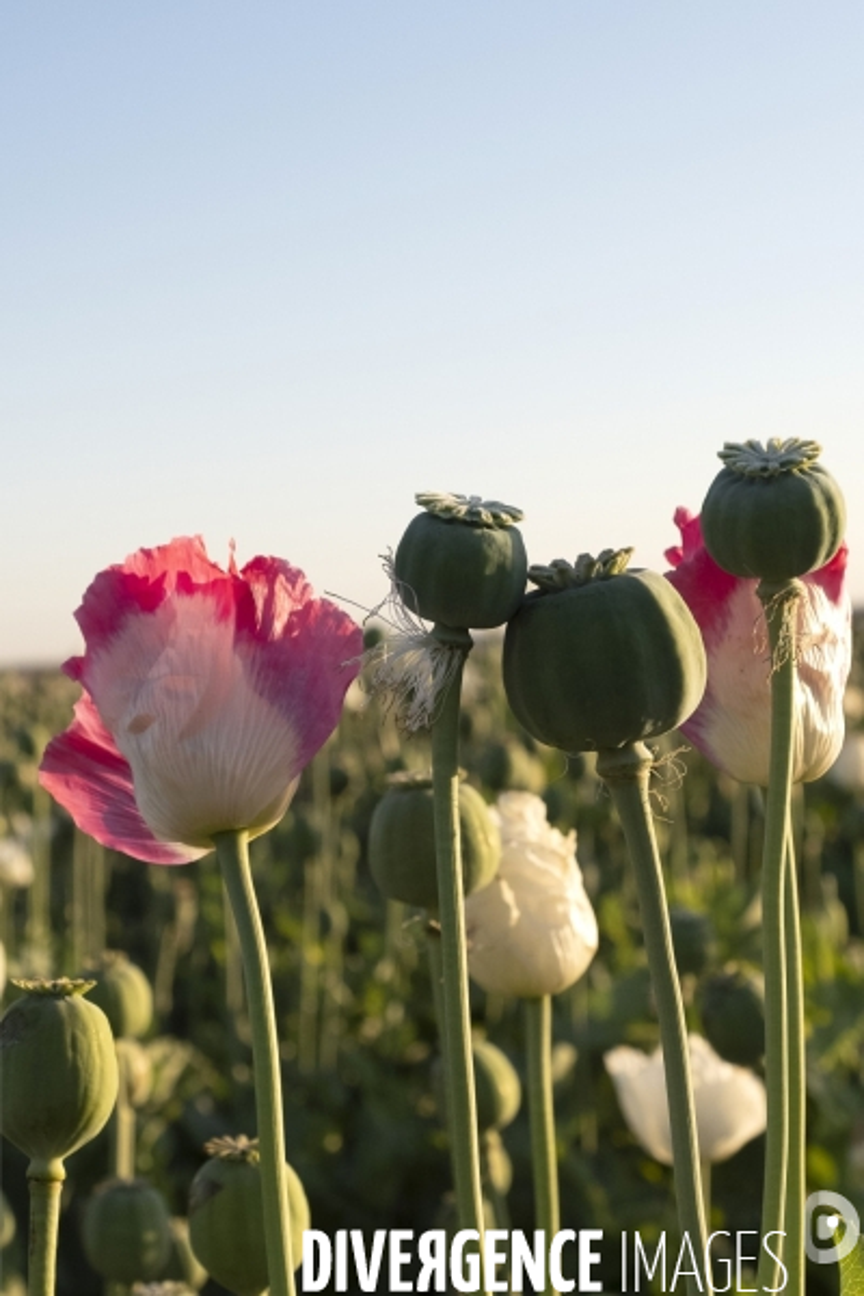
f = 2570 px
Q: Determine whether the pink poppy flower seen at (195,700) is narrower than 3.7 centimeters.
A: No
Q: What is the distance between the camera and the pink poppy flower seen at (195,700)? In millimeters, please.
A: Roughly 614 millimeters
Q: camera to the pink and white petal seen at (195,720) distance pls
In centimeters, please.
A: Roughly 61.2 centimeters
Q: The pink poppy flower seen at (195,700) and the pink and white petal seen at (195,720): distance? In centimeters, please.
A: Roughly 0.5 centimeters
